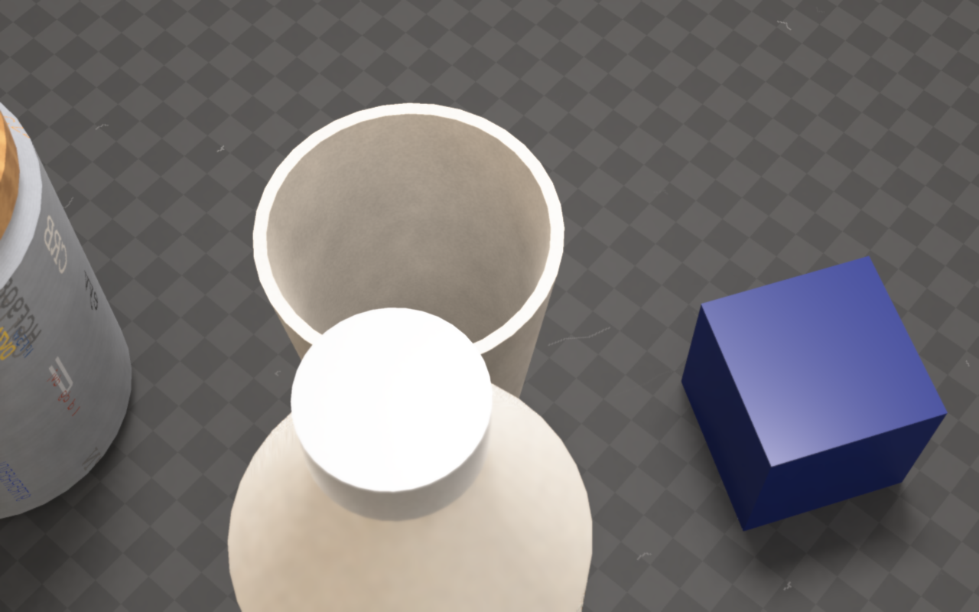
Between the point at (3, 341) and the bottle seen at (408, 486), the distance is 16.9cm.
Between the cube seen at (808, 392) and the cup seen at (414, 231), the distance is 11.2cm.
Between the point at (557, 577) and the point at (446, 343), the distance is 5.8cm.
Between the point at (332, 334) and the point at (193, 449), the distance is 21.7cm.
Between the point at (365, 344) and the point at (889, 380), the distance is 20.4cm.
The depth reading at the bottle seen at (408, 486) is 22.0cm.
